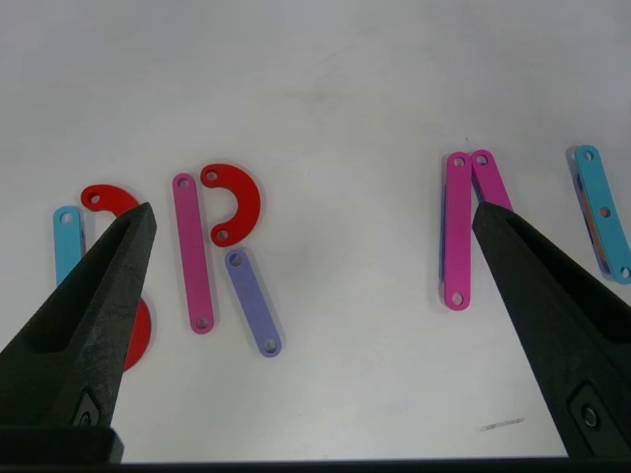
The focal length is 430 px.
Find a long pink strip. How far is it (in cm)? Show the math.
Position in the image: (457, 184)
Edge pixels: (456, 309), (458, 152)
Span in pixels = √((458 − 456)² + (309 − 152)²) = 157 px
Real span ≈ 13.0 cm
Depth = focal length × real span / span in pixels = 430 × 13.0 / 157 = 35.6 cm
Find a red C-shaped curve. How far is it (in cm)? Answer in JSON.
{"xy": [224, 176], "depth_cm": 35.0}
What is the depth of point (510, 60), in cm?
38.6
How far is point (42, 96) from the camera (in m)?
0.37
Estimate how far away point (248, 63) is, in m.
0.38
